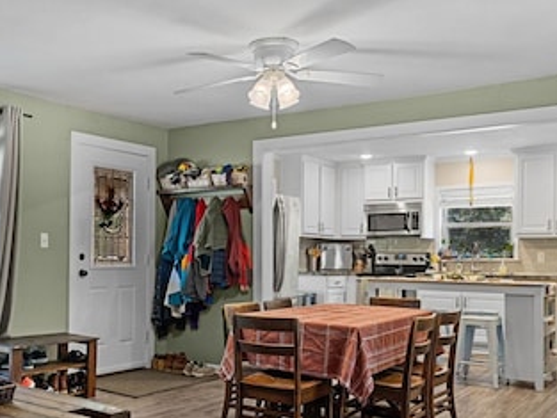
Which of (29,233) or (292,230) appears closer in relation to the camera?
(29,233)

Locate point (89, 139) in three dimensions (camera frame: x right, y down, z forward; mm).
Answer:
(-1671, -614, 5891)

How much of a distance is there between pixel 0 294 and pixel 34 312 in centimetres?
46

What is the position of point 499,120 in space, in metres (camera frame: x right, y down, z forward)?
(1.58, -0.63, 5.21)

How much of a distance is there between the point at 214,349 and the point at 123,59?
3.06m

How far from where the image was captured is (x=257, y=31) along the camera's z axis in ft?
13.0

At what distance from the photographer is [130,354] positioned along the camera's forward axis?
626 cm

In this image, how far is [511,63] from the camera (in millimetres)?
4721

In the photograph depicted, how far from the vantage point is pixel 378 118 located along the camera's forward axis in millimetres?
5700

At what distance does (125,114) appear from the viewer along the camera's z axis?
20.0 ft

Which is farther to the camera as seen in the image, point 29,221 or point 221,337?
point 221,337

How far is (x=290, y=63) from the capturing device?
4.31 m

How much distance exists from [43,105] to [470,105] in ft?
11.0

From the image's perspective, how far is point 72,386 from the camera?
5.04 m

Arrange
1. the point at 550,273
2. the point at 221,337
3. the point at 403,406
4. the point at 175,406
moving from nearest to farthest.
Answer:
1. the point at 403,406
2. the point at 175,406
3. the point at 221,337
4. the point at 550,273

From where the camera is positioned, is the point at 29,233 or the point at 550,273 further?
the point at 550,273

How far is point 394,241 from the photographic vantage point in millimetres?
9062

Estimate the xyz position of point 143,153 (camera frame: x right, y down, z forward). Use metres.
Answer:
(-1.32, -0.53, 6.50)

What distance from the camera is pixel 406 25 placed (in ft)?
12.8

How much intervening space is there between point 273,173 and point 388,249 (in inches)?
130

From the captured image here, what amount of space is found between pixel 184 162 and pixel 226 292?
1.33 metres

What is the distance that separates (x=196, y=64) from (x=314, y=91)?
1.11 metres

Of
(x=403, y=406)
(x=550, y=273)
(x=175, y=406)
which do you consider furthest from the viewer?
(x=550, y=273)
